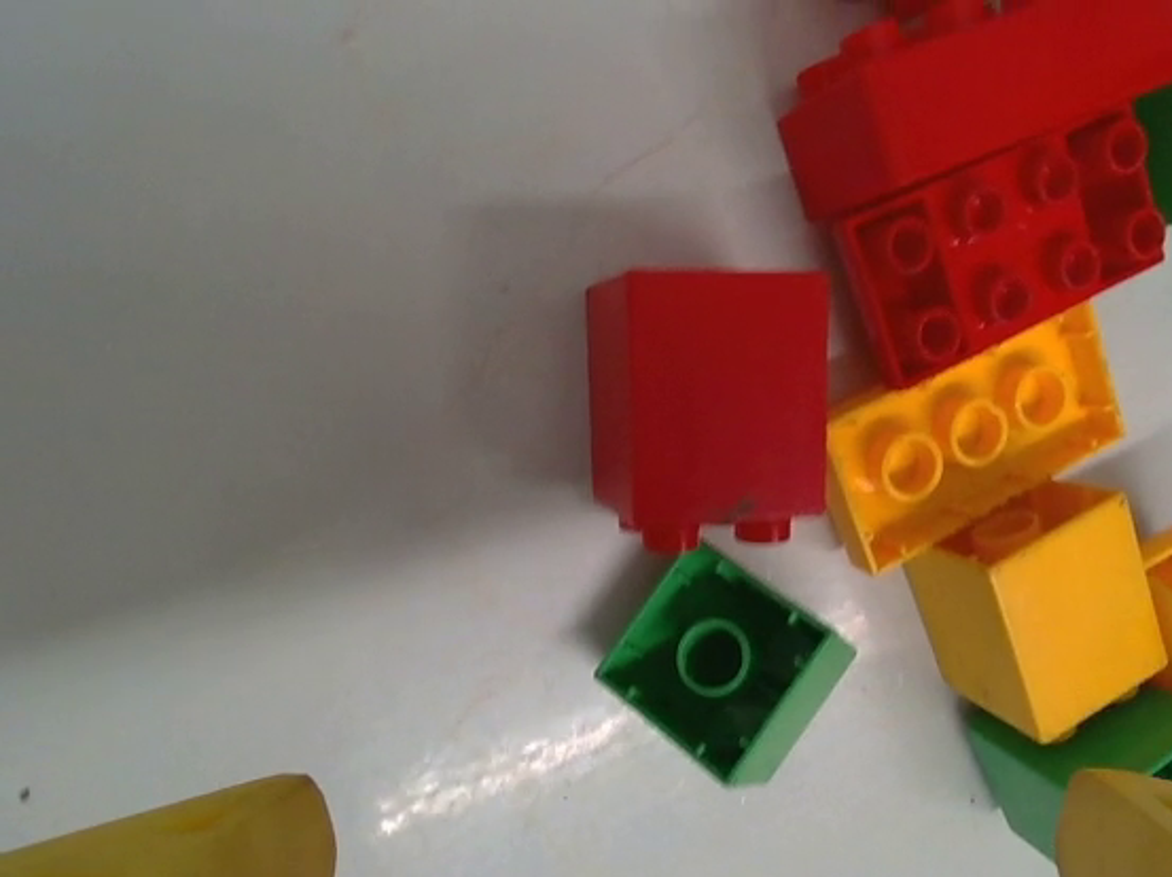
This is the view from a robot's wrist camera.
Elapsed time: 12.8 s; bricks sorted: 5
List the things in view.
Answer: Red, green and yellow-orange toy bricks, a white surface, yellowish gripper fingertips
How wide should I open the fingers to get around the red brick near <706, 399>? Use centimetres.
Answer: 4 centimetres
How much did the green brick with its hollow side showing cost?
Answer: I can't tell its price from the photo.
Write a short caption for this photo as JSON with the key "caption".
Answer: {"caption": "Colourful toy bricks scattered on a shiny white surface"}
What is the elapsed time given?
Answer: 12.8 s
